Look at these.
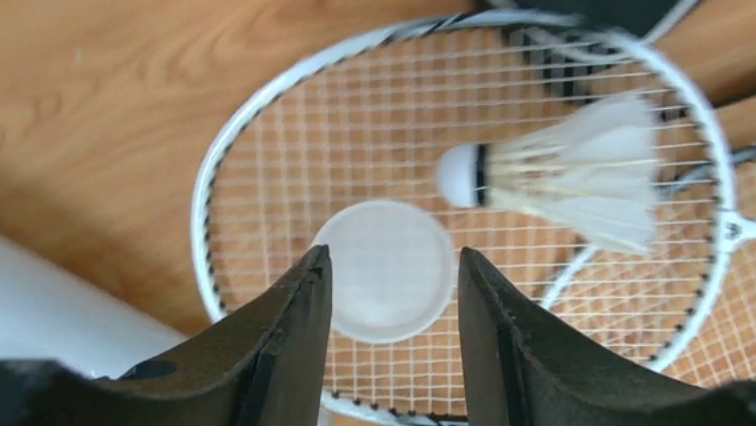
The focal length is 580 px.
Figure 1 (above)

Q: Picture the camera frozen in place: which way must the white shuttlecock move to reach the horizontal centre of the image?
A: left
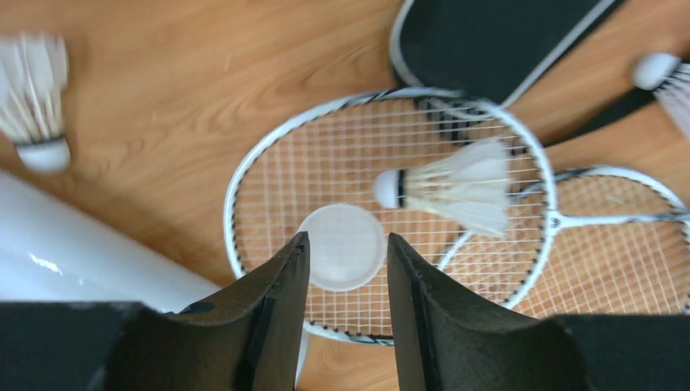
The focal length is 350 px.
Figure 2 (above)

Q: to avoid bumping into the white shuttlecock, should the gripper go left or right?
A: left
